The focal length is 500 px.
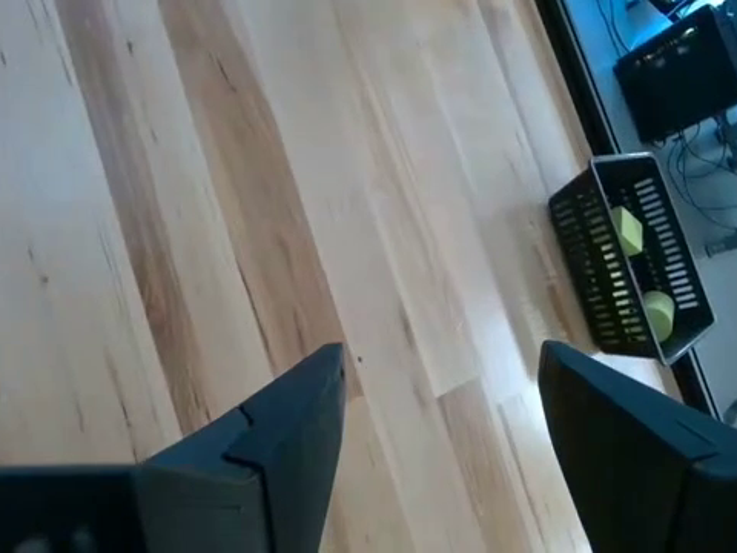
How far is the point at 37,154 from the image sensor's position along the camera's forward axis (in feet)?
0.68

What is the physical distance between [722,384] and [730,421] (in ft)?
0.53

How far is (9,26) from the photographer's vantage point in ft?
0.70

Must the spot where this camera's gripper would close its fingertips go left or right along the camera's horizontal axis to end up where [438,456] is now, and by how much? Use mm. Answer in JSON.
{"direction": "right", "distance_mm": 21}

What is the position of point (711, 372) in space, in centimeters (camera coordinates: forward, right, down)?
(209.9, 152.3, 42.7)

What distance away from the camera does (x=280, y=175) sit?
26.5cm

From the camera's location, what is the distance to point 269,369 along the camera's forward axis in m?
0.23

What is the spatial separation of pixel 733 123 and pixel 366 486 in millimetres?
3202

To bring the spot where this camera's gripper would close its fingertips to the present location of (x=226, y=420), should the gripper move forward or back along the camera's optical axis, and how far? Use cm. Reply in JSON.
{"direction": "back", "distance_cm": 3.6}

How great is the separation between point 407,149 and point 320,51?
0.08 meters

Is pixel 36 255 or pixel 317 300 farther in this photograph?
pixel 317 300

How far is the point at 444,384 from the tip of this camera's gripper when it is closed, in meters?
0.19

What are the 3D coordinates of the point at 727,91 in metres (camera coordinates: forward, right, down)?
(2.172, 1.650, -0.852)

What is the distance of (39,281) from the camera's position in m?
0.20

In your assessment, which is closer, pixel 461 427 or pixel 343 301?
pixel 343 301

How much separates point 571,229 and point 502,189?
6.4 cm

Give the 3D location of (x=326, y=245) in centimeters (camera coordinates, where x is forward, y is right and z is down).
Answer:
(27.0, -2.2, -1.7)

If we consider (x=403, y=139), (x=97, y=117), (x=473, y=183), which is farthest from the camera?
(x=473, y=183)

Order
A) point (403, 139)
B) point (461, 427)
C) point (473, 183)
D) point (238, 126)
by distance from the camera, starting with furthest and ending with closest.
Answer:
point (473, 183) → point (403, 139) → point (461, 427) → point (238, 126)

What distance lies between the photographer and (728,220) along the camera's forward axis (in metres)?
2.63

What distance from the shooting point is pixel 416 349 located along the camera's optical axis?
28.5cm

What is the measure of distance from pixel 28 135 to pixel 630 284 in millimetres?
354

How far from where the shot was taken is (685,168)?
250.1 centimetres

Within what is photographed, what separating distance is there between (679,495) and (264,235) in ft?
0.71

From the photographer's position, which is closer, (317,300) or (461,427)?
(317,300)

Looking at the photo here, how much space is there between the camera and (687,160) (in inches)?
99.74

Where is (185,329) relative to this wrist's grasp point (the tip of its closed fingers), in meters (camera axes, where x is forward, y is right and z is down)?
(0.111, -0.096, 0.004)
